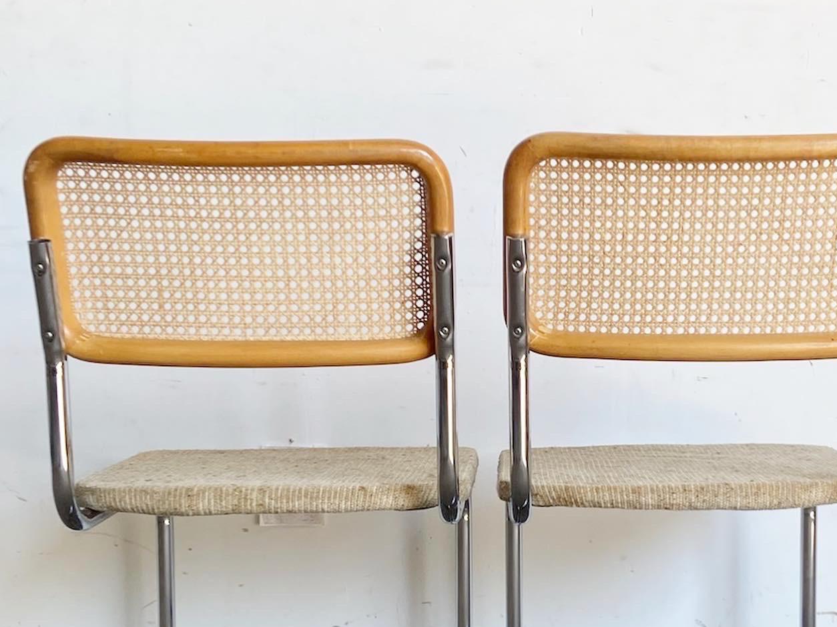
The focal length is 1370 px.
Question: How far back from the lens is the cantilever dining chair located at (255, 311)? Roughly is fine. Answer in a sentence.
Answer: Relative to the camera, the cantilever dining chair located at (255, 311) sits at a depth of 1.5 m.

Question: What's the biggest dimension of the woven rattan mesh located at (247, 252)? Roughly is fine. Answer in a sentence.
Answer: The overall length of the woven rattan mesh located at (247, 252) works out to 0.4 m.

